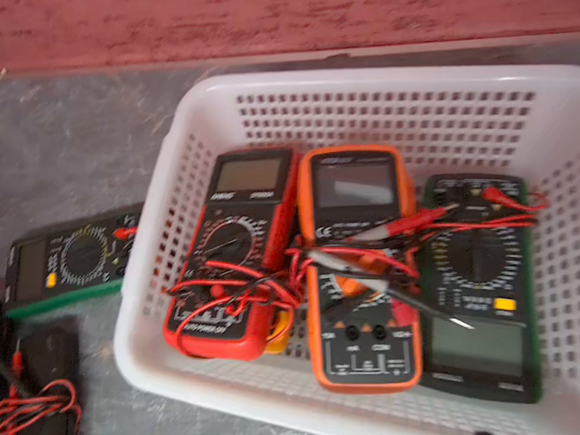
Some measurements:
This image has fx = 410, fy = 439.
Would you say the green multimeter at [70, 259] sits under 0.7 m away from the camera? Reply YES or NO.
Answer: YES
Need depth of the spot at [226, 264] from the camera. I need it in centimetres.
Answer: around 30.4 cm
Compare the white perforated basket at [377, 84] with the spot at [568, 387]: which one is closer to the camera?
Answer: the spot at [568, 387]
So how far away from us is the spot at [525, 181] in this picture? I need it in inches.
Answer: around 14.5 in
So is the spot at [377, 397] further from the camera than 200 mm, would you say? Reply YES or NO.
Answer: YES
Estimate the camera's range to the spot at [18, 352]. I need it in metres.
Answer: around 0.397 m
